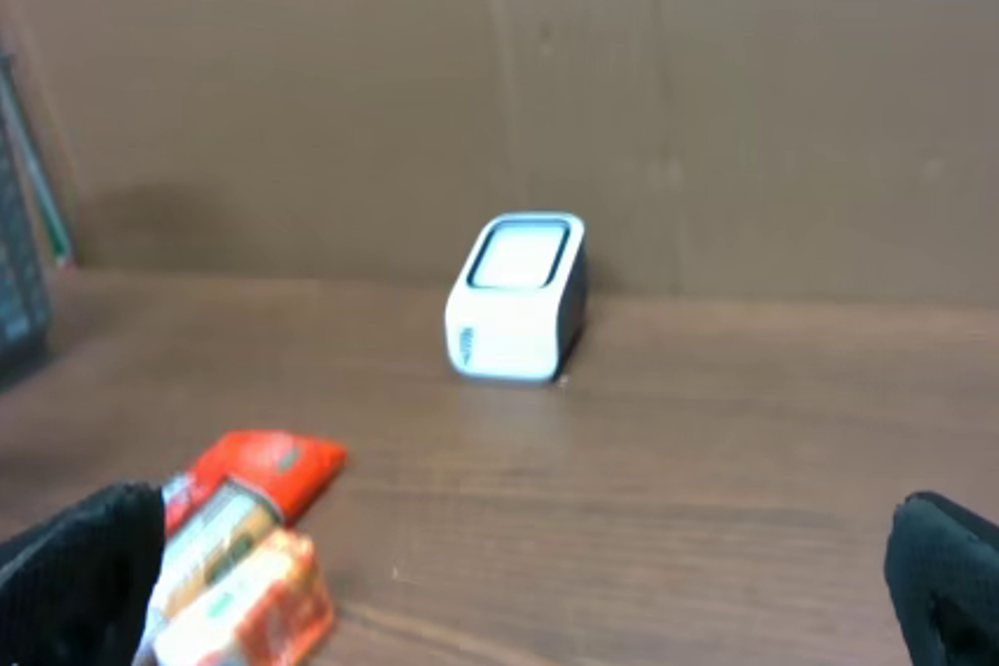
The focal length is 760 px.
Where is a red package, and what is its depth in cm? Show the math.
Pixel: (282, 463)
Edges: (168, 485), (336, 472)
Size in pixels = sqrt((336 - 168)^2 + (485 - 472)^2) = 169 px
Real size ≈ 9.7 cm
Depth = focal length * real size / size in pixels = 760 * 9.7 / 169 = 43.6 cm
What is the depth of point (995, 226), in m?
0.553
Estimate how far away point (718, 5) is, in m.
0.571
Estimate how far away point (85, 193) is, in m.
0.956
